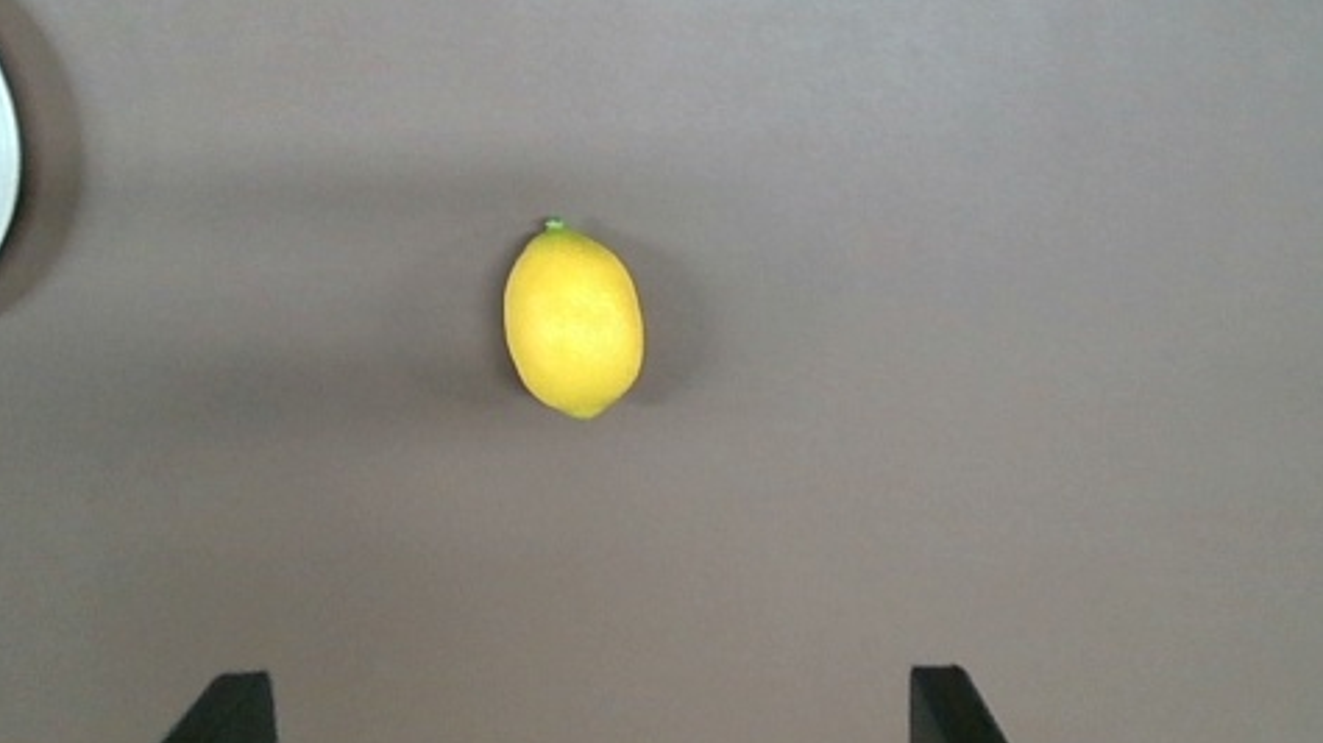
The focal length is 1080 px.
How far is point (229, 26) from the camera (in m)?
0.504
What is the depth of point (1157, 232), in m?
0.527
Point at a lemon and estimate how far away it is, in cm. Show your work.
Position in the image: (572, 321)
Edges: (573, 229), (573, 416)
Size in the image = 416 - 229 = 187 px
Real size: about 8.6 cm
Depth = focal length * real size / size in the image = 1080 * 8.6 / 187 = 49.7 cm
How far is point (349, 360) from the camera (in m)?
0.535
